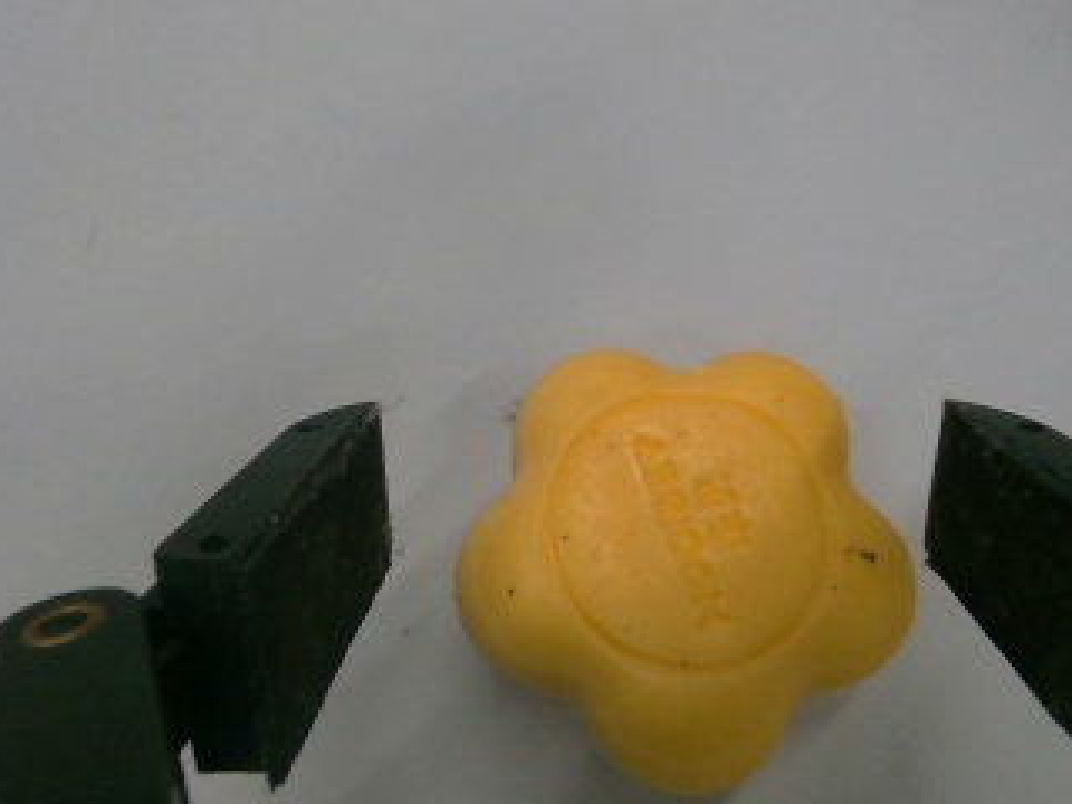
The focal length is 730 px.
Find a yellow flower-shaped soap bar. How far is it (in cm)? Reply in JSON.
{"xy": [688, 571], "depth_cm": 9.6}
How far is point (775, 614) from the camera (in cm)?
9.5
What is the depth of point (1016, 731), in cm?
12.1
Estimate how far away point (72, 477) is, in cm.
13.8
